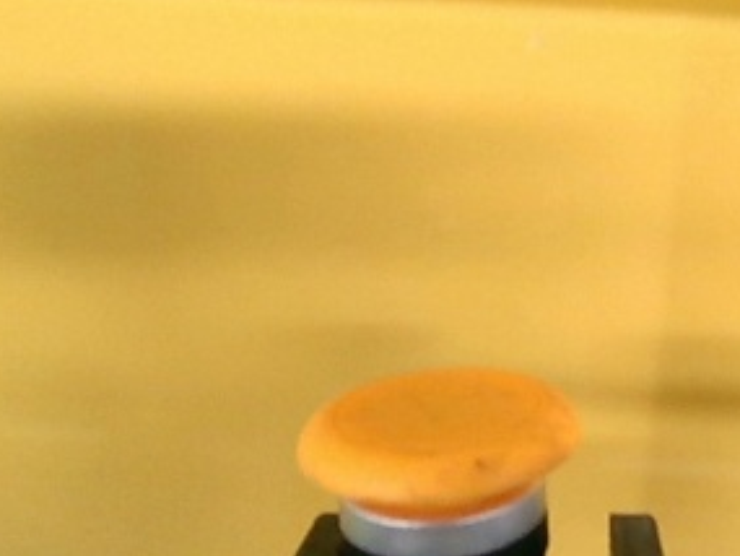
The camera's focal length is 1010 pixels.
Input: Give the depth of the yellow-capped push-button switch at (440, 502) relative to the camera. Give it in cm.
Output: approx. 12.3 centimeters
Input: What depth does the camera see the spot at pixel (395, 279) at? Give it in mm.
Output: approx. 208 millimeters
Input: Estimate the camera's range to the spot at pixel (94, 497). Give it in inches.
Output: approx. 9.3 inches
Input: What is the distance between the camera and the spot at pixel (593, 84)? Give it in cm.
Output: approx. 18.8 centimeters
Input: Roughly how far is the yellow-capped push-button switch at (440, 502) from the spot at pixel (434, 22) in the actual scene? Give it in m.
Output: approx. 0.101 meters
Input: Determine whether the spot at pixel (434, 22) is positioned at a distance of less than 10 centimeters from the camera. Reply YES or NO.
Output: NO
